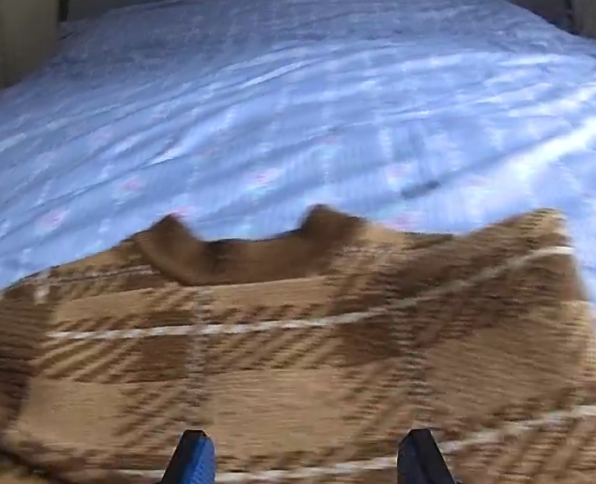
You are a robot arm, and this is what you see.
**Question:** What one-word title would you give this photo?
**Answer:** Sweater

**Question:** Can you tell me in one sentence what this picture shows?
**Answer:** A brown plaid knit sweater lies spread out on a light blue patterned sheet, with the two tips of a gripper visible at the bottom edge.

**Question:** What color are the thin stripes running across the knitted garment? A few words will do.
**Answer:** White or cream

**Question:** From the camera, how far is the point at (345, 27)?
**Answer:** ~44.3 inches.

